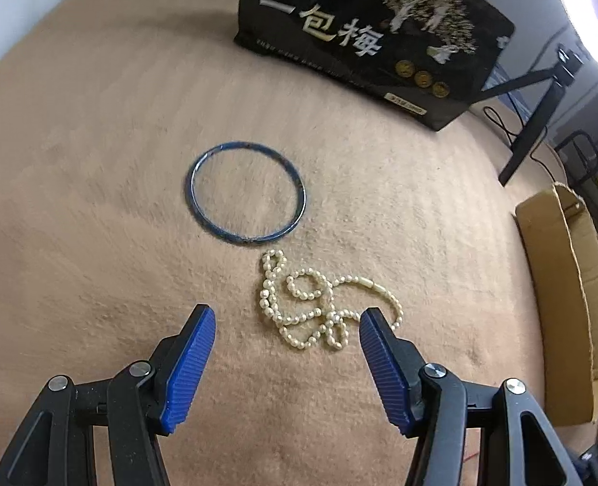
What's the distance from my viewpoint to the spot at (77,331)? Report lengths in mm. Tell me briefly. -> 108 mm, roughly.
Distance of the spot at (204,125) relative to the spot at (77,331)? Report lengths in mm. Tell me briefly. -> ~146 mm
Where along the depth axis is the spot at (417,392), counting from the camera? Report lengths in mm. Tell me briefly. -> Maybe 70 mm.
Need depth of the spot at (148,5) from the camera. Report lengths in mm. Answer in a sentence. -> I'd say 213 mm.
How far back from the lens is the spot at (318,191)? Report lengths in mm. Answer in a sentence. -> It's roughly 187 mm from the lens.
